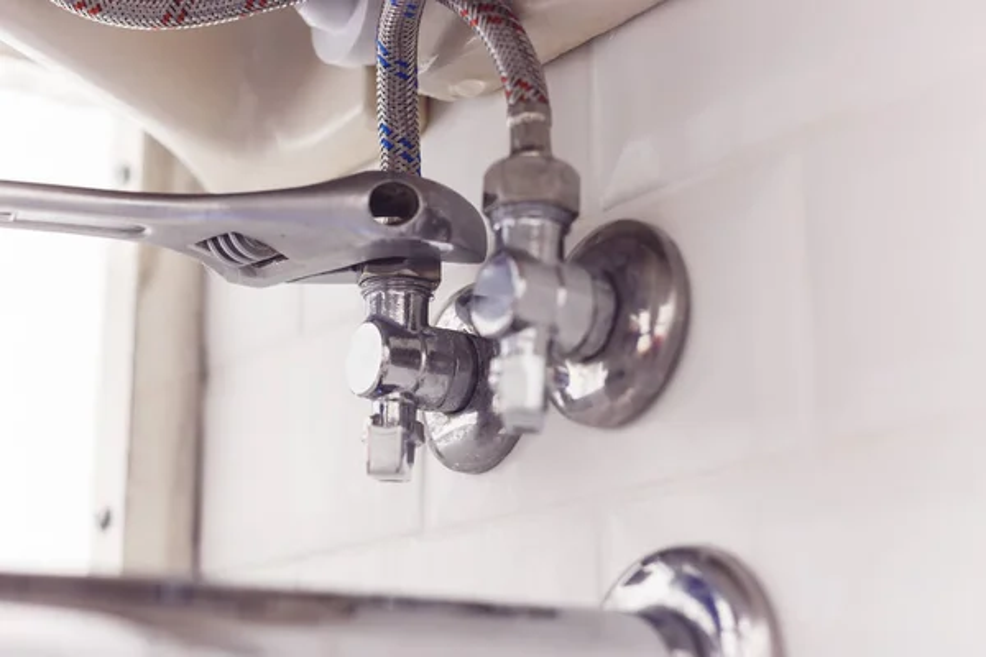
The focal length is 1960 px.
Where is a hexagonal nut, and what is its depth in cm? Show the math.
Pixel: (531, 183)
Endpoints: (483, 183), (579, 184)
Span in pixels = √((579 − 483)² + (184 − 183)²) = 96 px
Actual span ≈ 2.4 cm
Distance = focal length × actual span ÷ span in pixels = 1960 × 2.4 ÷ 96 = 49.0 cm
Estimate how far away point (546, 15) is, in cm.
55.4
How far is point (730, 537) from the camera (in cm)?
49.8
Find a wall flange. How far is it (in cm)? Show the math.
Pixel: (631, 329)
Endpoints: (602, 426), (651, 225)
Span in pixels = √((651 − 602)² + (426 − 225)²) = 207 px
Actual span ≈ 5.5 cm
Distance = focal length × actual span ÷ span in pixels = 1960 × 5.5 ÷ 207 = 52.1 cm
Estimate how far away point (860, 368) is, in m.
0.474
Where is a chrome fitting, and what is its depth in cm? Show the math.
Pixel: (405, 365)
Endpoints: (403, 480), (406, 261)
Span in pixels = √((406 − 403)² + (480 − 261)²) = 219 px
Actual span ≈ 6.0 cm
Distance = focal length × actual span ÷ span in pixels = 1960 × 6.0 ÷ 219 = 53.7 cm
